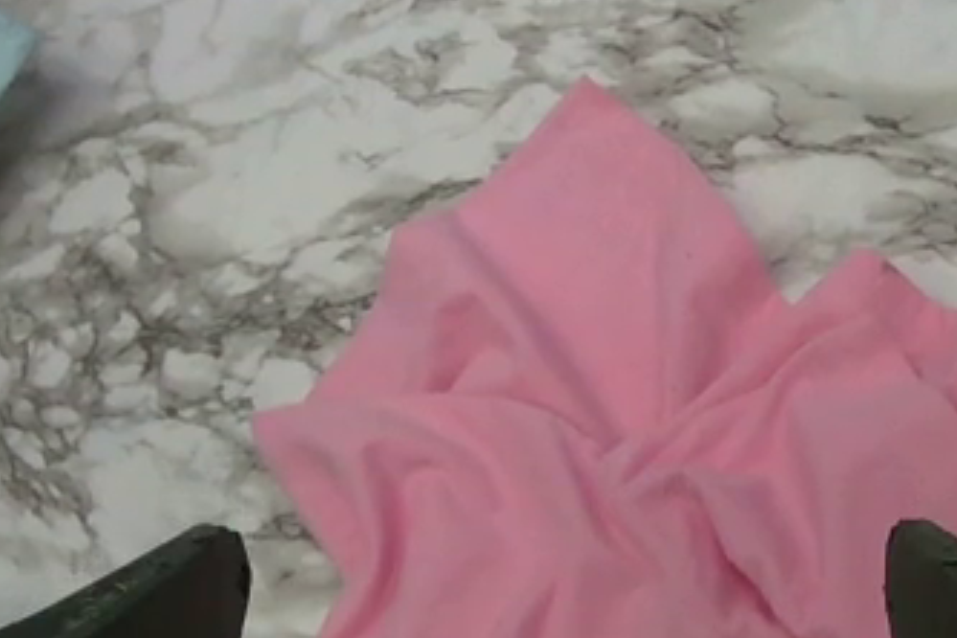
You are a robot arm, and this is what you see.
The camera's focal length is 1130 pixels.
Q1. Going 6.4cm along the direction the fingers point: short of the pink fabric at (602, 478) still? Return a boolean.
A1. true

